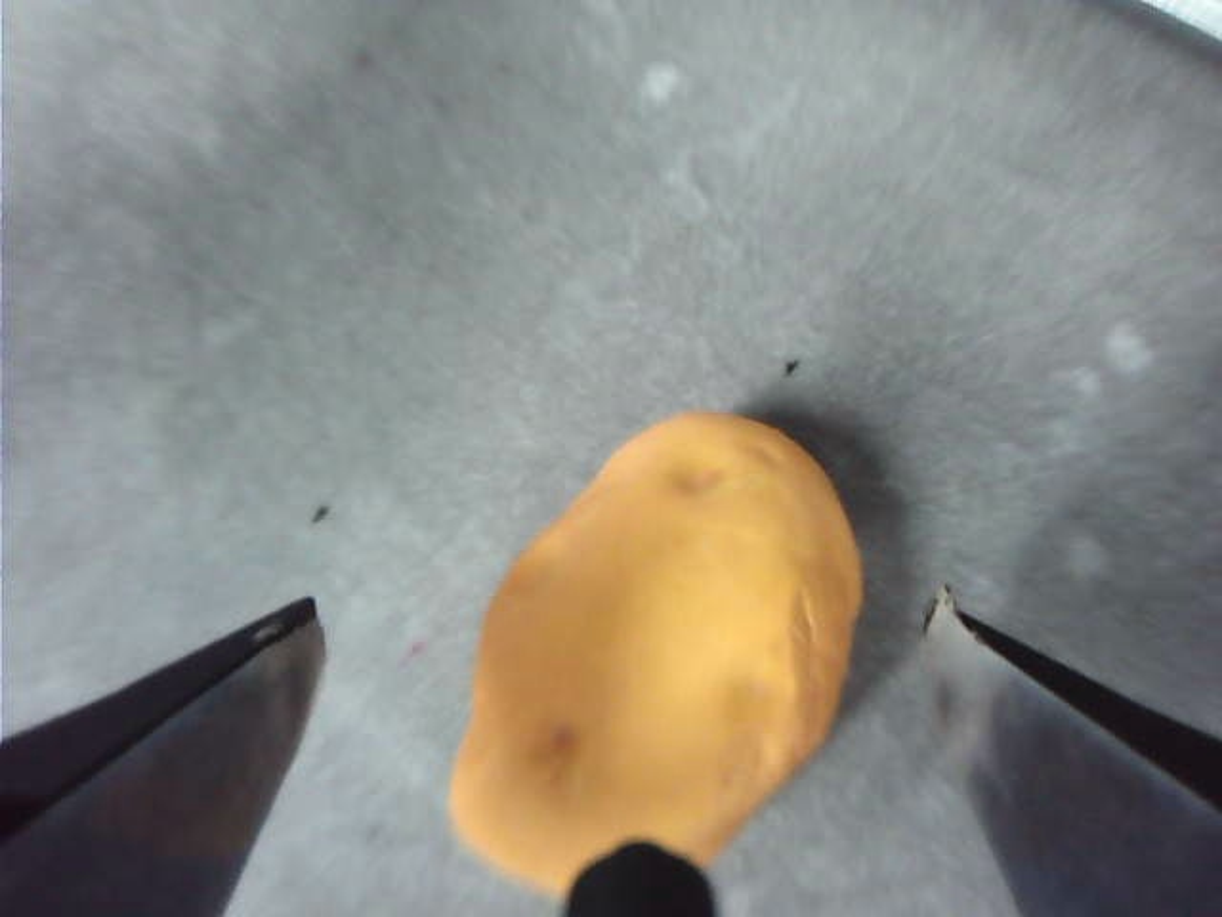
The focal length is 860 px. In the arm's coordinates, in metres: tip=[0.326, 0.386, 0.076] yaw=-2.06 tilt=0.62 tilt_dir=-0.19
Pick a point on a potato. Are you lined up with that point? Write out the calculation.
Potato: at (669, 631)
Where the gripper would land, going straight down: (635, 623)
Gap right in the picture ~ 0.006 m
Gap up in the picture ~ 0.000 m
Picture right, in the arm's axes = (cos(yaw), sin(yaw)) = (cos(-2.06), sin(-2.06)) = (-0.470, -0.883)
Picture up, in the arm's axes = (-sin(yaw), cos(yaw)) = (0.883, -0.470)
Move = gap right * picture right + gap up * picture up = 0.006 * (-0.470, -0.883) + 0.000 * (0.883, -0.470) = (-0.003, -0.005) m
Goal = tip + move = (0.326, 0.386) + (-0.003, -0.005) = (0.323, 0.381) m
Length of the move = sqrt((-0.003)**2 + (-0.005)**2) = 0.006 m
Lined up (within 0.02 m)? 0.006 < 0.02, so yes
